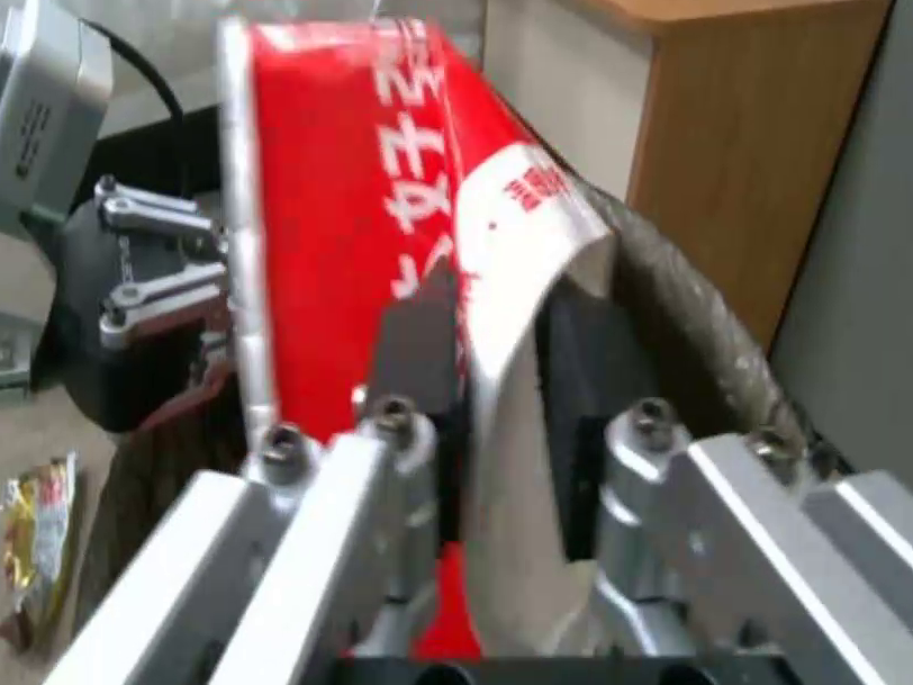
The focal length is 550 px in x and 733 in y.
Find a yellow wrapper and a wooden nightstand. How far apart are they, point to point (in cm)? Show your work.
Yellow wrapper: pixel (41, 496), depth ≈ 68.0 cm
Wooden nightstand: pixel (693, 88), depth ≈ 52.4 cm
Difference in the image plane ≈ 82.1 cm
Depth difference = 68.0 - 52.4 = 15.6 cm
Straight-line distance = √(difference in the image plane² + depth difference²) = √(82.1² + 15.6²) = 83.6 cm
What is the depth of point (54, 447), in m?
0.725
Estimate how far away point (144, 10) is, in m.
0.637
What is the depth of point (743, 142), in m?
0.583
